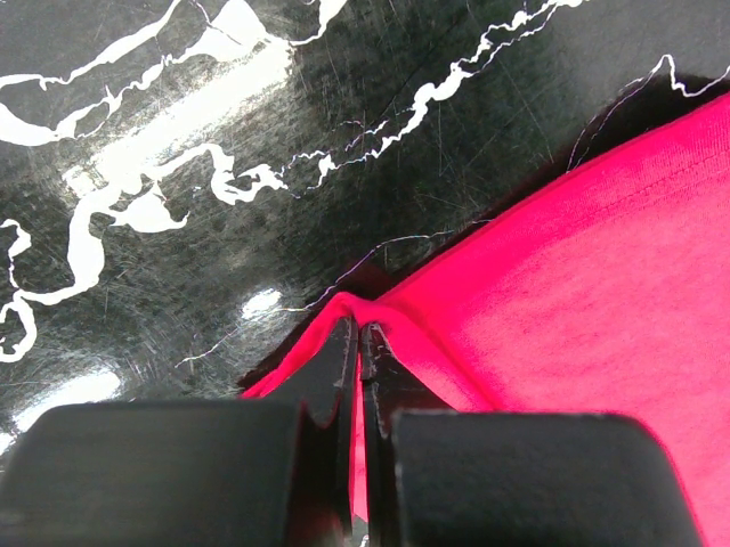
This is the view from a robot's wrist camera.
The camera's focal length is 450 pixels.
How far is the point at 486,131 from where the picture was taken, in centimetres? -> 14.1 centimetres, roughly.
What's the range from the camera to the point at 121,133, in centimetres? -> It's 13.4 centimetres away.
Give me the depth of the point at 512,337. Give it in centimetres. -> Maybe 16.7 centimetres.
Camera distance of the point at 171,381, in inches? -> The depth is 6.6 inches.
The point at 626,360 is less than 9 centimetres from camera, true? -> No.
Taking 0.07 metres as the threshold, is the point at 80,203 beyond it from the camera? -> Yes.
